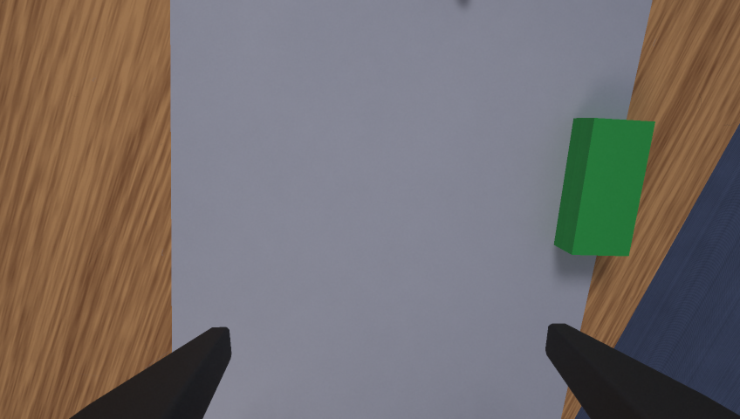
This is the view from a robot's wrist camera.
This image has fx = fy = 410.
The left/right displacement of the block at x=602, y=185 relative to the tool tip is 0.116 m right.
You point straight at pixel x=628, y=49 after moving 0.133 m right and 0.102 m up.
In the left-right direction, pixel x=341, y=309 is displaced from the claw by 0.020 m left.
